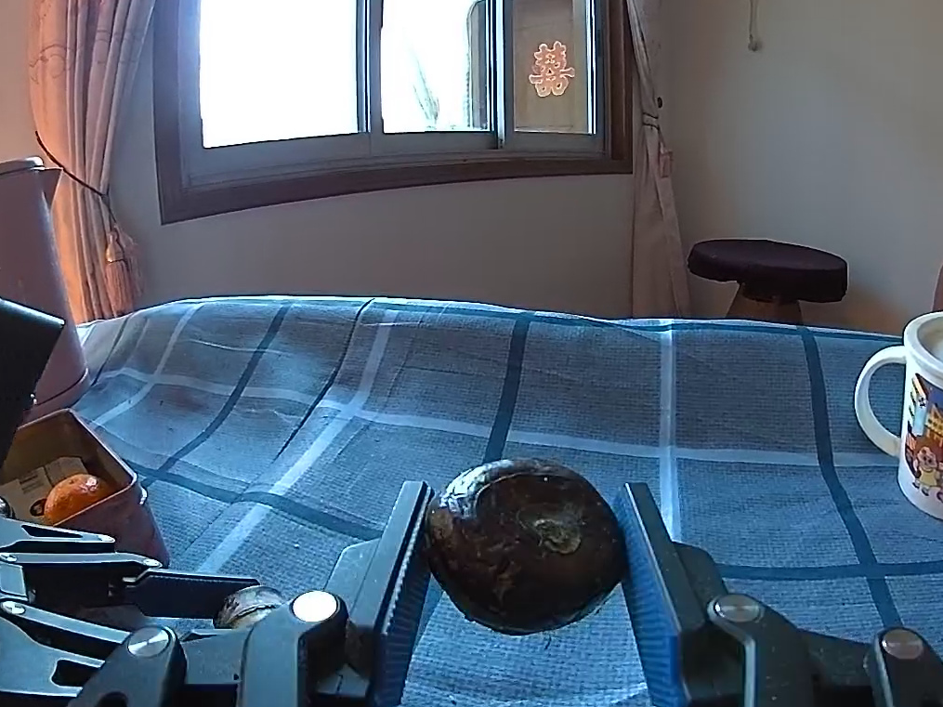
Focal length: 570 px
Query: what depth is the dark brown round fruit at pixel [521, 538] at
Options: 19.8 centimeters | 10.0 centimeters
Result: 10.0 centimeters
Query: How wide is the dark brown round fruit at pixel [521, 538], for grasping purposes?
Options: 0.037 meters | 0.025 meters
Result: 0.037 meters
